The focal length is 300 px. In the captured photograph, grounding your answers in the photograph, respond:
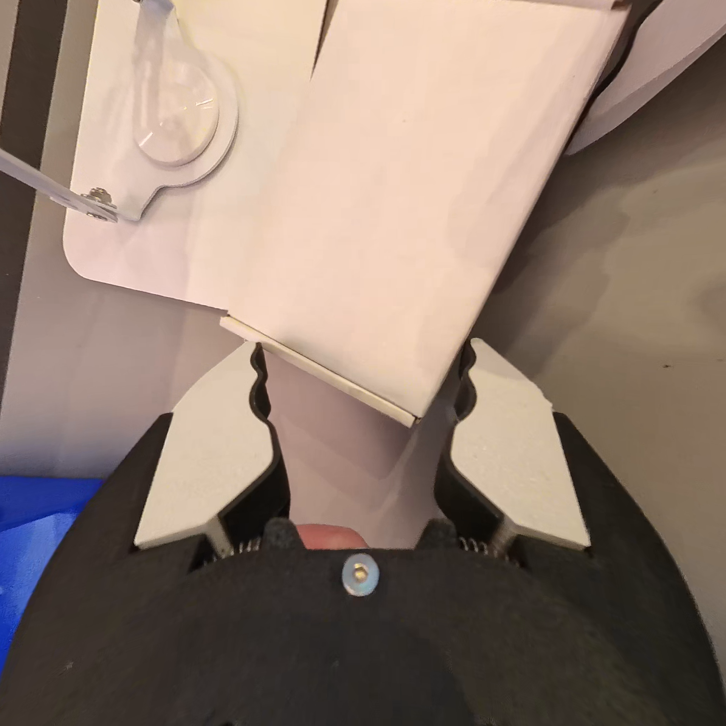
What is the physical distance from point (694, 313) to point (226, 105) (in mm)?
289

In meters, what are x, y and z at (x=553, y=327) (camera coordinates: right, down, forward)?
(0.104, -0.019, 0.165)

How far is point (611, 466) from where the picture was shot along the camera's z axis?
16.1 cm

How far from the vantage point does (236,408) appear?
0.087 metres

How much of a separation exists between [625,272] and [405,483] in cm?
16.5

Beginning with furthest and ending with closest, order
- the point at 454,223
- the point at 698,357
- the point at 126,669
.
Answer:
the point at 698,357 > the point at 454,223 > the point at 126,669

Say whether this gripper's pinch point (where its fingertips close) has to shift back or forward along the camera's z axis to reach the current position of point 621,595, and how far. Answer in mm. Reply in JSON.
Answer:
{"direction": "back", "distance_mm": 93}

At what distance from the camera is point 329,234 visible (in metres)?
0.127

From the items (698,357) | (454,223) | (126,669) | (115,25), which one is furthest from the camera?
(115,25)

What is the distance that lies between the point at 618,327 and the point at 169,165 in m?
0.284

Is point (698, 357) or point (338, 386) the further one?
point (698, 357)

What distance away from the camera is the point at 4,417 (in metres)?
0.244

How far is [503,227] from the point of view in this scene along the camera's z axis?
4.25 inches

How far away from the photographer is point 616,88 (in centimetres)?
11.8

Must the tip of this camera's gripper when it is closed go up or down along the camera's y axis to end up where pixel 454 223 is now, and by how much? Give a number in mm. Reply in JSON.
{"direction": "up", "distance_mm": 41}

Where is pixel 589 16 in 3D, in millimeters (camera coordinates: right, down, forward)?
(72, -111, 97)

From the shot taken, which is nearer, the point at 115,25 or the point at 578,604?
the point at 578,604

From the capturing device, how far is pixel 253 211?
0.194m

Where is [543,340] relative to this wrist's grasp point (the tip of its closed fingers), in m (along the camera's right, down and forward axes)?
(0.098, -0.002, 0.024)

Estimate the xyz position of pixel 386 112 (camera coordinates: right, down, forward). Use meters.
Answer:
(0.009, -0.097, 0.118)

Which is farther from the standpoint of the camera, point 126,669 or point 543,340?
point 543,340

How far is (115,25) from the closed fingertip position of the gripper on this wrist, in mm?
287

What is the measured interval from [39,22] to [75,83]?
5.9cm

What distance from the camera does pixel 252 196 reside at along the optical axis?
19.4cm

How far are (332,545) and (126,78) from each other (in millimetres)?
315

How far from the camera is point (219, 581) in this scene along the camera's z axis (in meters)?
0.048

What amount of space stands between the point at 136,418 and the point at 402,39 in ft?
0.861
